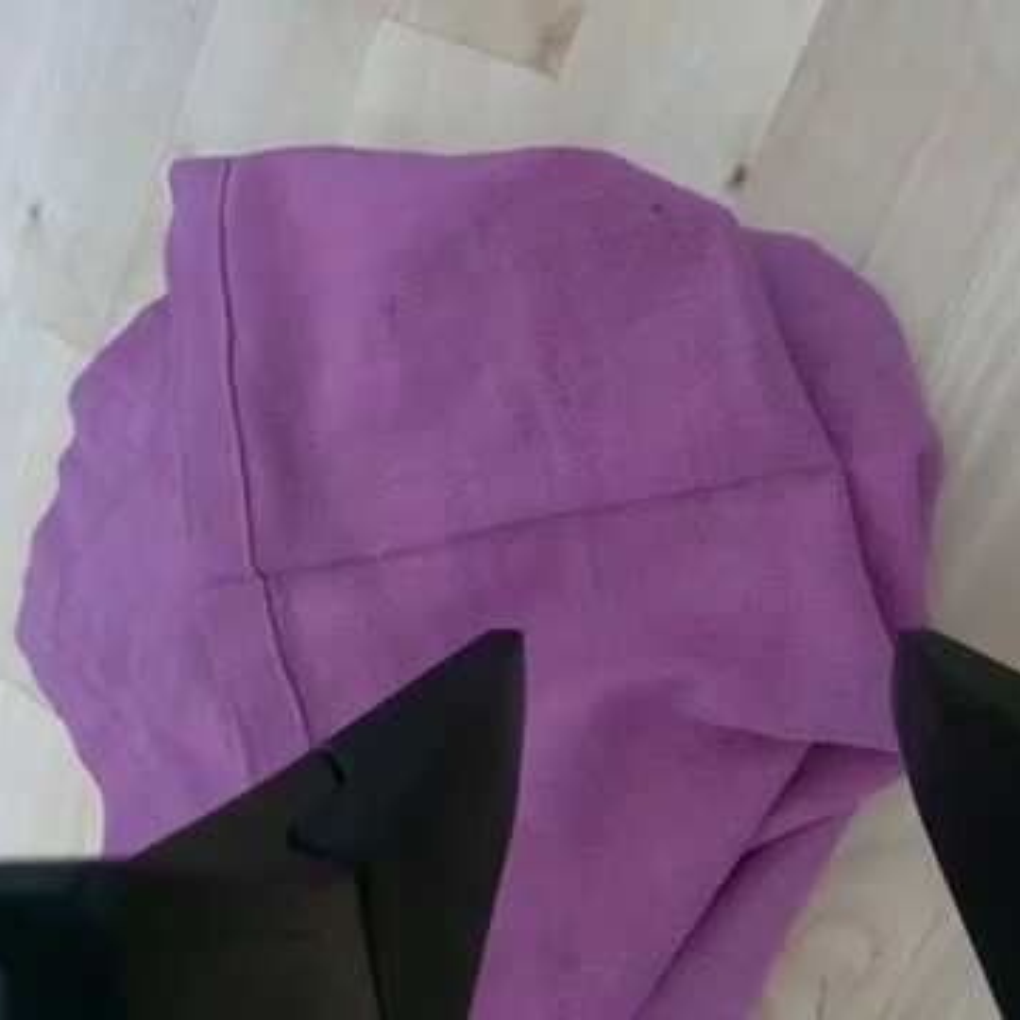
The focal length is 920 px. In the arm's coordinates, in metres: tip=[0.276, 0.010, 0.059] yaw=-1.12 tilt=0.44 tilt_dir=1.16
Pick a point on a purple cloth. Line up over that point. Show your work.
Purple cloth: at (485, 426)
Going straight down, the gripper lands at: (778, 626)
Offset right in the picture ≈ -0.051 m
Offset up in the picture ≈ 0.035 m
Picture right, in the arm's axes = (cos(yaw), sin(yaw)) = (cos(-1.12), sin(-1.12)) = (0.436, -0.900)
Picture up, in the arm's axes = (-sin(yaw), cos(yaw)) = (0.900, 0.436)
Move = offset right * picture right + offset up * picture up = -0.051 * (0.436, -0.900) + 0.035 * (0.900, 0.436) = (0.009, 0.061) m
Target = tip + move = (0.276, 0.010) + (0.009, 0.061) = (0.285, 0.071) m
Length of the move = sqrt(0.009^2 + 0.061^2) = 0.062 m
Lined up before the move (within 0.02 m)? 0.062 >= 0.02, so no
